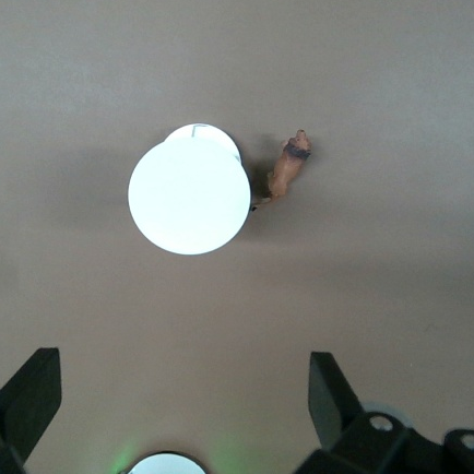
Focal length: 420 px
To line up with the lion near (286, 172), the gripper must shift right.
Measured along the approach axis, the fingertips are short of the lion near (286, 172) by 40.6 centimeters.
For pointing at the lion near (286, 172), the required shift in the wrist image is up.
